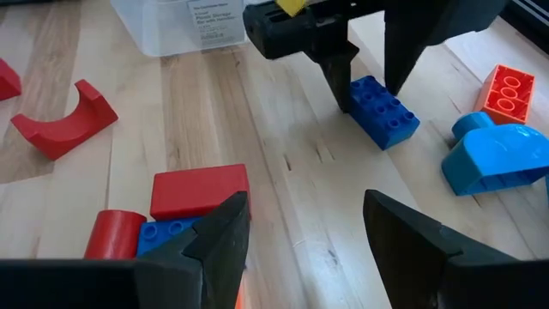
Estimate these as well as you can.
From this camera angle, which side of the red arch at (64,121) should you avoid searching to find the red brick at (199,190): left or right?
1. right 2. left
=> 2
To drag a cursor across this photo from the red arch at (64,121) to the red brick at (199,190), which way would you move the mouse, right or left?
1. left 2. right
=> 2
